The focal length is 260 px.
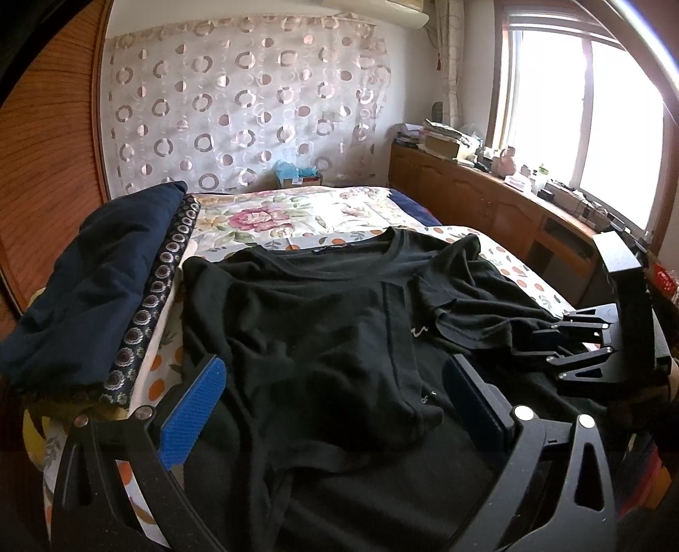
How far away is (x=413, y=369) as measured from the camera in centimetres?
20.0

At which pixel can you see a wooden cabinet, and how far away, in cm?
[484, 201], 133.5 cm

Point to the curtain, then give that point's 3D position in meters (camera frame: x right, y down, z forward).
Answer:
(237, 107), at (-0.667, -1.254, 1.428)

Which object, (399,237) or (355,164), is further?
(355,164)

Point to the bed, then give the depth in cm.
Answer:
[296,212], 111.5 cm

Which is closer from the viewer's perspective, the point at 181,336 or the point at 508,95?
the point at 181,336

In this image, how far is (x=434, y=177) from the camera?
168.7 cm

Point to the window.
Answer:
(573, 107)

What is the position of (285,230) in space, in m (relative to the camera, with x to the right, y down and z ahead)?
(-0.181, -0.212, 0.967)

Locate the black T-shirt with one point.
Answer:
(323,310)

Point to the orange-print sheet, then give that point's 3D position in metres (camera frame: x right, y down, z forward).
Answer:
(523, 280), at (0.291, -0.010, 0.326)

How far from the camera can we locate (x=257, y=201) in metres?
1.203

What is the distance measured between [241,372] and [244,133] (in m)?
1.907

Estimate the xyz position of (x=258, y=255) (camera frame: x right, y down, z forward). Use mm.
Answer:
(-87, -36, 295)

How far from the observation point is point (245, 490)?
0.352ft

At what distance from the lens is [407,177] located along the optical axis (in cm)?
195.6

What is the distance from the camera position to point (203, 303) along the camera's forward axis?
0.690 ft

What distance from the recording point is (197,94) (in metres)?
1.246

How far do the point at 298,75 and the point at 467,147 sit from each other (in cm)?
129.8

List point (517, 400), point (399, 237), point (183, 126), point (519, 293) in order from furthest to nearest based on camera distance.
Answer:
point (183, 126) > point (399, 237) > point (519, 293) > point (517, 400)

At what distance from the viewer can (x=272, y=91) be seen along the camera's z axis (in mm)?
1443

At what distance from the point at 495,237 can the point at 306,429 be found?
5.147ft

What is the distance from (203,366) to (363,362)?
0.382 feet
